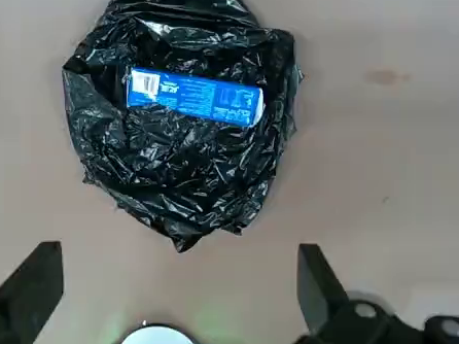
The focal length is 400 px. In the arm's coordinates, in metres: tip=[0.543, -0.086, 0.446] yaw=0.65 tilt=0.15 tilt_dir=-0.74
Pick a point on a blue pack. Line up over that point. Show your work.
Blue pack: pixel (193, 96)
Where the gripper would land: (194, 79)
Gap right in the image ~ -0.001 m
Gap up in the image ~ -0.022 m
Image right, in the arm's axes = (cos(yaw), sin(yaw)) = (cos(0.65), sin(0.65)) = (0.796, 0.605)
Image up, in the arm's axes = (-sin(yaw), cos(yaw)) = (-0.605, 0.796)
Move = gap right * image right + gap up * image up = -0.001 * (0.796, 0.605) + (-0.022) * (-0.605, 0.796) = (0.013, -0.018) m
Target = tip + move = (0.543, -0.086) + (0.013, -0.018) = (0.556, -0.104) m
Length of the move = sqrt(0.013**2 + (-0.018)**2) = 0.022 m
Already lined up (within 0.02 m)? 0.022 >= 0.02, so no
